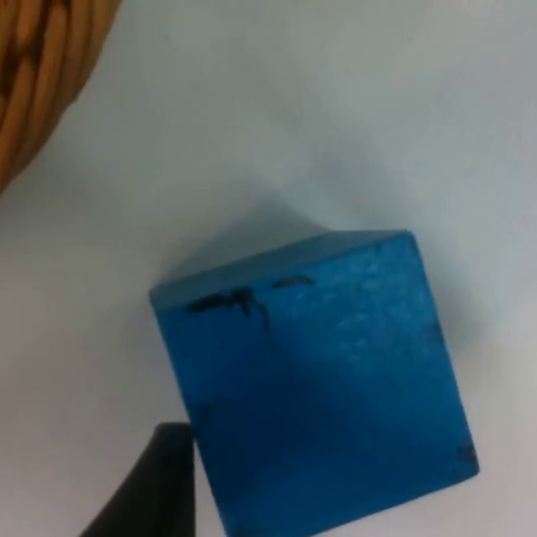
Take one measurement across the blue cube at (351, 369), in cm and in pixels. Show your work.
True span ≈ 4.9 cm
Endpoints: (190, 421), (444, 340)
Span in pixels = √((444 - 190)² + (421 - 340)²) = 267 px
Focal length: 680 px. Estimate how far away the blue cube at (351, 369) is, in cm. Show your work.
Distance = focal length × true span / span in pixels = 680 × 4.9 / 267 = 12.5 cm
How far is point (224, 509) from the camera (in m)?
0.126
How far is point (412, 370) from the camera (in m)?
0.128
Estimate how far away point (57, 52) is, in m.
0.102
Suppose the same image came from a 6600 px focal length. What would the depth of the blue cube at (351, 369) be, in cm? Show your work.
Distance = focal length × true span / span in pixels = 6600 × 4.9 / 267 = 121.1 cm
